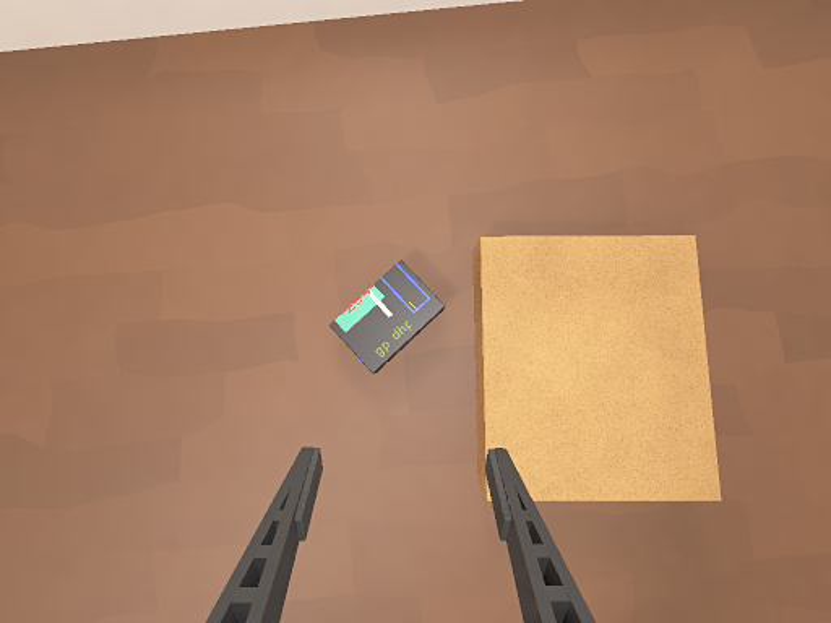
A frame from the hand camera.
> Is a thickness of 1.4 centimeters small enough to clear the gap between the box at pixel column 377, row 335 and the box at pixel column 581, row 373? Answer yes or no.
Yes
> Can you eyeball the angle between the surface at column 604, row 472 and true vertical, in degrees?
90
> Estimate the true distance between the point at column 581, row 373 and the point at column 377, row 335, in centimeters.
17.6
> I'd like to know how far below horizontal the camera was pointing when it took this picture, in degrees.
83
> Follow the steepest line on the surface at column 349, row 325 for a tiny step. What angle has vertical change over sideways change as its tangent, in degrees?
0
